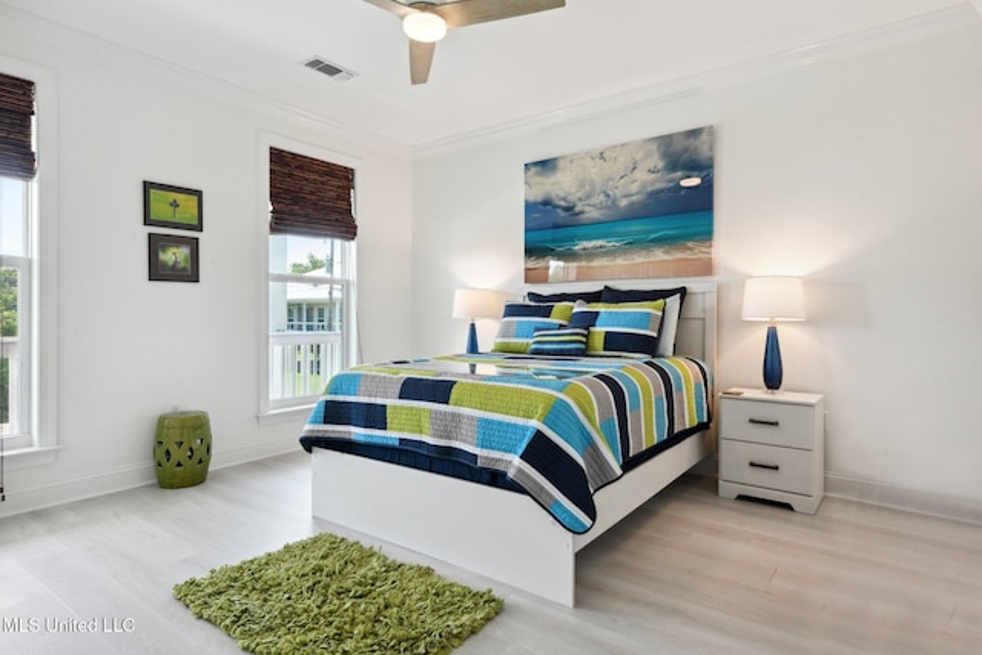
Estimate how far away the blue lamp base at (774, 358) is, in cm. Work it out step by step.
Opposite edges: (773, 325), (772, 391)
Real size ~ 37.1 cm
Size in pixels = sqrt((773 - 772)**2 + (391 - 325)**2) = 66 px
Focal length ~ 550 px
Depth = focal length * real size / size in pixels = 550 * 37.1 / 66 = 309.2 cm
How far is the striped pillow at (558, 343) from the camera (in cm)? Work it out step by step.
Opposite edges: (531, 341), (587, 341)
Real size ~ 34.7 cm
Size in pixels = 587 - 531 = 56 px
Depth = focal length * real size / size in pixels = 550 * 34.7 / 56 = 340.8 cm
